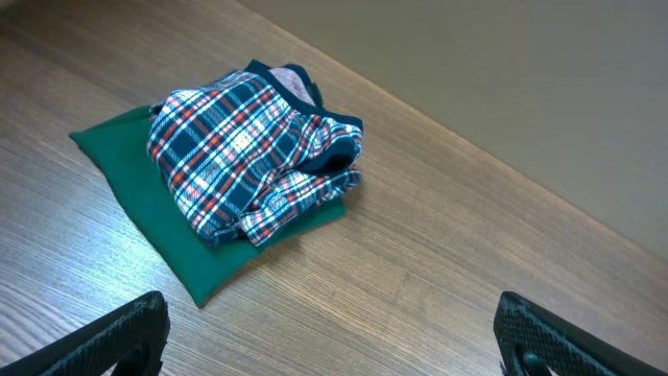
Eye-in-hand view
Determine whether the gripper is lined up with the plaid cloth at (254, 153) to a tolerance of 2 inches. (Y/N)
N

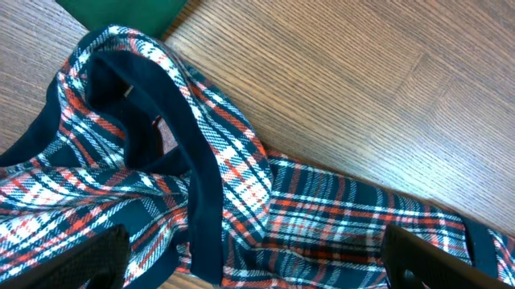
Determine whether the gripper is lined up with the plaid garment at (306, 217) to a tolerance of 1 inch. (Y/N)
N

